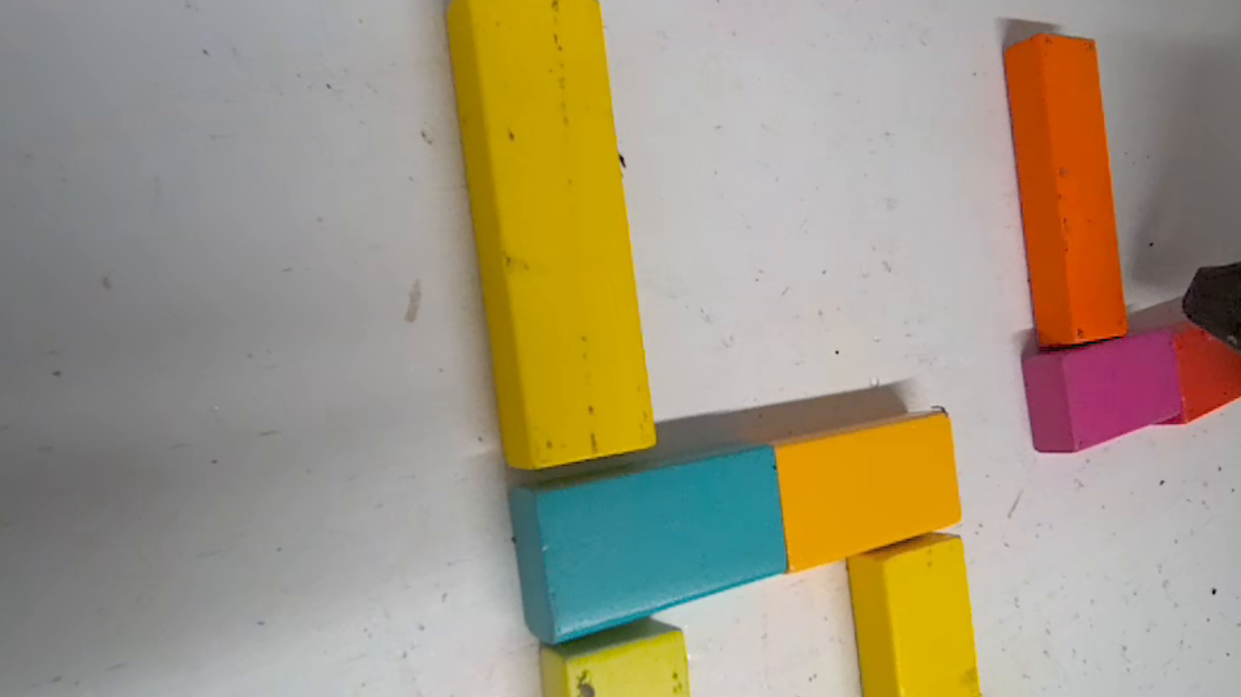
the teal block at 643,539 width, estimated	3 cm
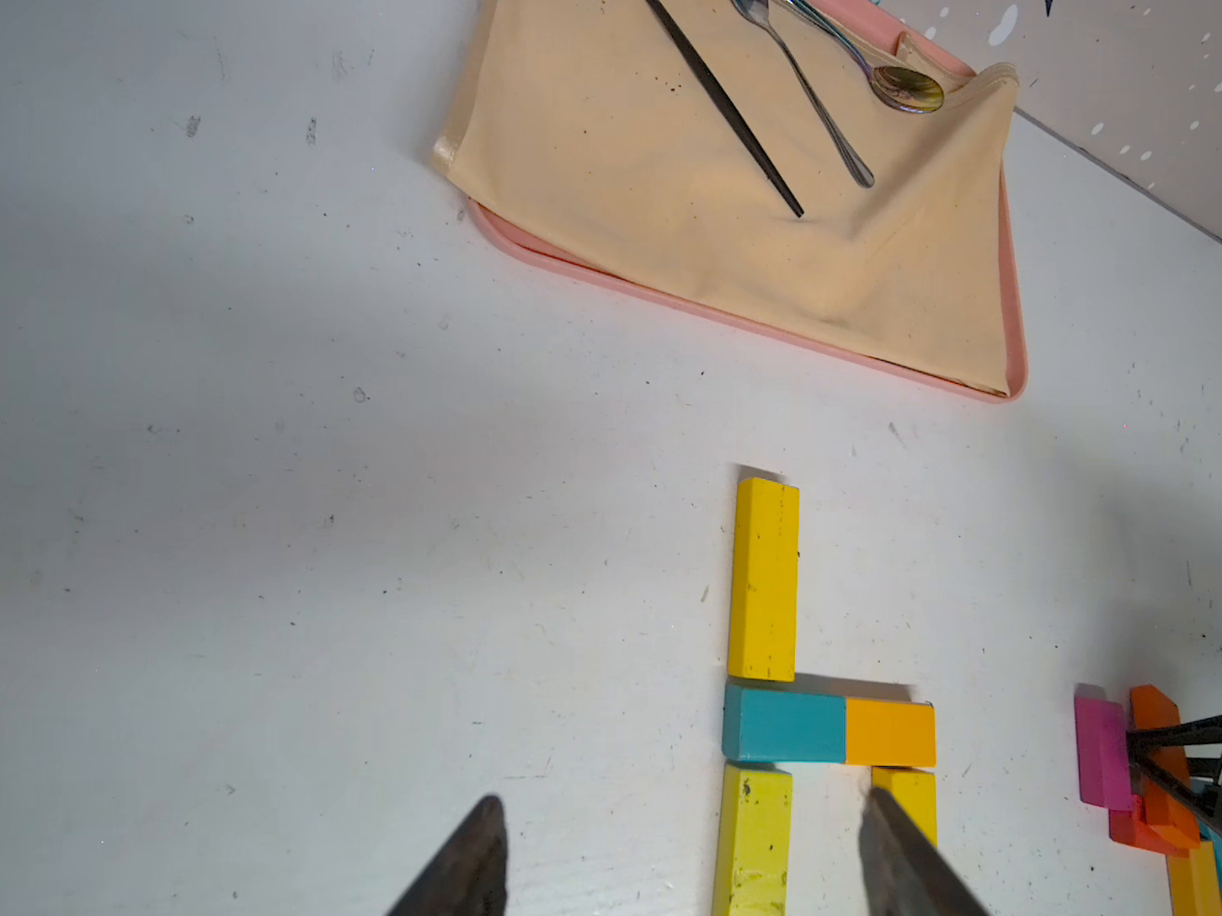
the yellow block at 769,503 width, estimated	3 cm
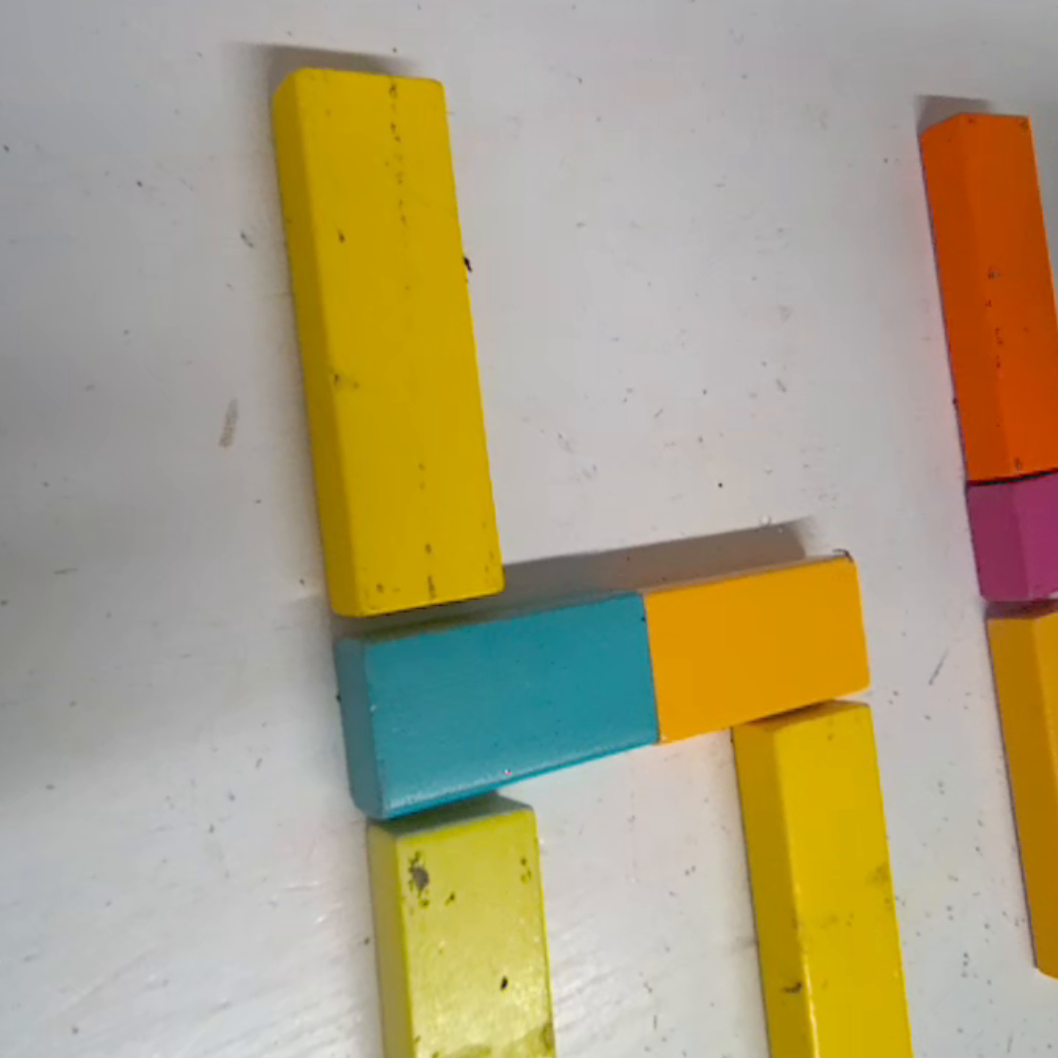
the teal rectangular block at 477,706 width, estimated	3 cm
